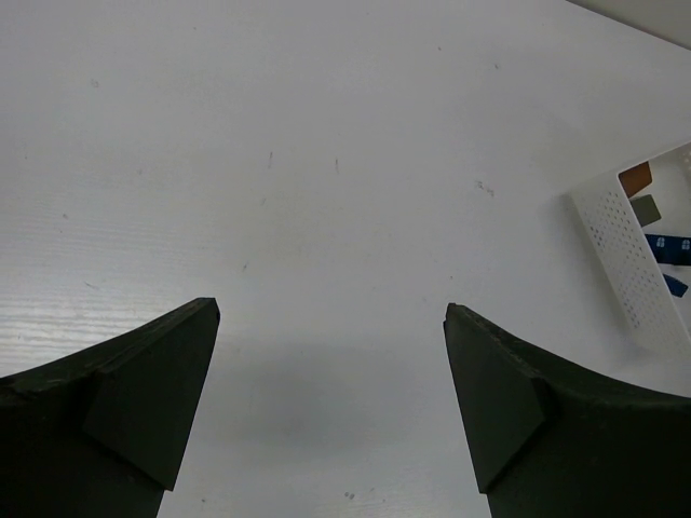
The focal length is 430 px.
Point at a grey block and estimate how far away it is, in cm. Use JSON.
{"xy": [647, 208], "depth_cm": 54.9}
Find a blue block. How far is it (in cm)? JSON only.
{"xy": [669, 246], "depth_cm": 52.9}
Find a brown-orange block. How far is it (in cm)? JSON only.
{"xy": [636, 176], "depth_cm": 54.7}
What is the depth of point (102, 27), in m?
0.36
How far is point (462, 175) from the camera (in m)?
0.46
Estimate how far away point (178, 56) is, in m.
0.38
